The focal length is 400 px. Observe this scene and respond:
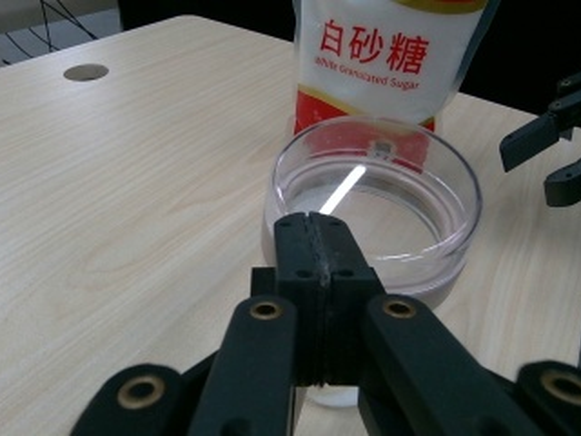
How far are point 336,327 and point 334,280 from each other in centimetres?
1.0

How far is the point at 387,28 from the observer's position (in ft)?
0.788

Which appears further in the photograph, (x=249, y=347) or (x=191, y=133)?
(x=191, y=133)

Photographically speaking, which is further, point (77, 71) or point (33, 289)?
point (77, 71)

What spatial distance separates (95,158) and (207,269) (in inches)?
6.26

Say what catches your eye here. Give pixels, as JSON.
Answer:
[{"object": "jar", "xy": [394, 222]}]

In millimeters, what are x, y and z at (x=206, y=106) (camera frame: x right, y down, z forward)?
(-88, -116, 408)

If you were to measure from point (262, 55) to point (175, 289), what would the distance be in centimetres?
39.3

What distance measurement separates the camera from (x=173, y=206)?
28.7 cm

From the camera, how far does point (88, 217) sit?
271 mm

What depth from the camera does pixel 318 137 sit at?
17.6cm

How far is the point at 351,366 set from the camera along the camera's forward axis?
0.275 feet

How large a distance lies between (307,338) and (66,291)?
0.644 ft

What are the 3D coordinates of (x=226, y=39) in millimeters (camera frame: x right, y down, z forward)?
(-93, -258, 564)

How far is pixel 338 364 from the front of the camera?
84 millimetres

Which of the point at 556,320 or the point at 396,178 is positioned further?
the point at 556,320

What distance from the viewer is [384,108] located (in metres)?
0.271

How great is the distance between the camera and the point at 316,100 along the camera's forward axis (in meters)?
0.291
